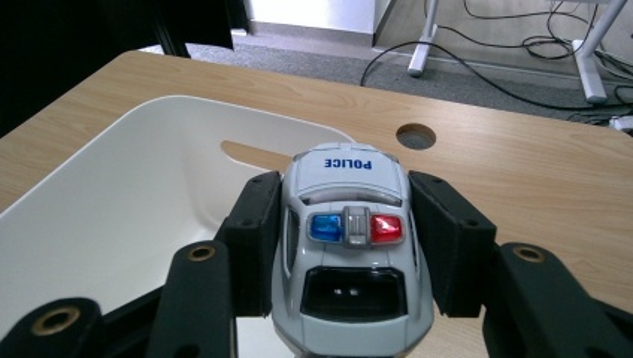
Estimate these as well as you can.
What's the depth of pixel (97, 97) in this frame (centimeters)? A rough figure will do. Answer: 51 cm
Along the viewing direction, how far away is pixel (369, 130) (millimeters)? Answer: 427 mm
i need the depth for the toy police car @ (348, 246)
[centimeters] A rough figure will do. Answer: 8 cm
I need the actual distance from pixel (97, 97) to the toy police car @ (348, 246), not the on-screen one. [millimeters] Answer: 579 mm
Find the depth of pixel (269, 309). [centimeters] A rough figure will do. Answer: 8 cm
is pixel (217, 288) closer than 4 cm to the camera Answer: nope
